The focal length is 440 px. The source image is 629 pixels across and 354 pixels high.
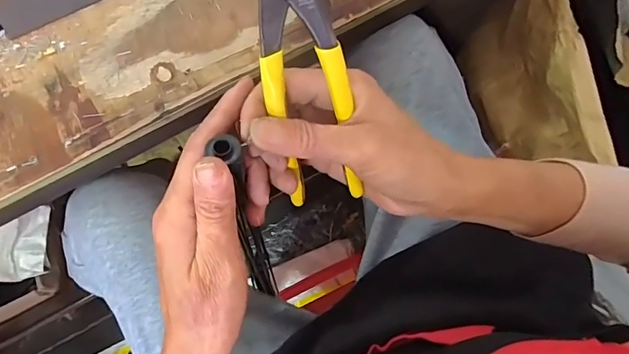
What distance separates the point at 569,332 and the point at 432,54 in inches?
11.68

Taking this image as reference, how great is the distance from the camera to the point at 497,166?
0.902 feet

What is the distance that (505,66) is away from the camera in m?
0.625

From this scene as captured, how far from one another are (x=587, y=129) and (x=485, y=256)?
16.5cm

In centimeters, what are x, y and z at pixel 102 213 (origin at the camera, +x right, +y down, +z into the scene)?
(-21.3, 3.6, 42.7)

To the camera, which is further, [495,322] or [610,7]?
[610,7]

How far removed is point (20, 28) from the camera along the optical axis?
422 millimetres

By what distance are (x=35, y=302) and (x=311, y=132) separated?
892mm

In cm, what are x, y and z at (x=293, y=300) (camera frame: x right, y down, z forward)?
(-5.4, 28.7, 105.5)

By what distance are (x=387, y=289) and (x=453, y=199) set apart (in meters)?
0.234

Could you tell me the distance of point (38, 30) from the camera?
424 mm

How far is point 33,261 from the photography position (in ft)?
2.571

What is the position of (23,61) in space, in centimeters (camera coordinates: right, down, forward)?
(-29.7, -11.7, 41.5)

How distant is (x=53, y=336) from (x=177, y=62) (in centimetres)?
91.7

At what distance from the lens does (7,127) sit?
1.305ft

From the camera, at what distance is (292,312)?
19.96 inches

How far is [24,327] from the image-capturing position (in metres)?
0.878

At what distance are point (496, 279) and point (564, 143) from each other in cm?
18.7

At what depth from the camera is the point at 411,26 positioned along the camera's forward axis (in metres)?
0.484

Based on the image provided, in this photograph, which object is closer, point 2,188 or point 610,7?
point 2,188

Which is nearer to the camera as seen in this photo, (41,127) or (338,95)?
(338,95)

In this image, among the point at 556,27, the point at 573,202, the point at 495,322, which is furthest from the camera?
the point at 556,27

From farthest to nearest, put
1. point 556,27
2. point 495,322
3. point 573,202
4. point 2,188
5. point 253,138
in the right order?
point 556,27
point 495,322
point 2,188
point 573,202
point 253,138
